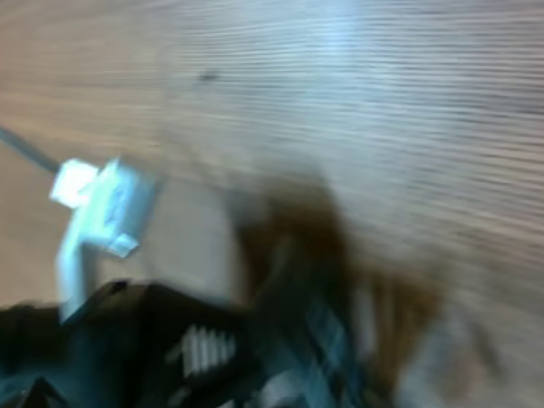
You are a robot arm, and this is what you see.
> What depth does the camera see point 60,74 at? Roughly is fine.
41 cm
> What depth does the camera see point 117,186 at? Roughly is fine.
22 cm
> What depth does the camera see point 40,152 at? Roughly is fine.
45 cm
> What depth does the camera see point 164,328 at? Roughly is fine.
22 cm
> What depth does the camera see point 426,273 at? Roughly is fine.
22 cm
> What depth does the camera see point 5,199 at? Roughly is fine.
52 cm
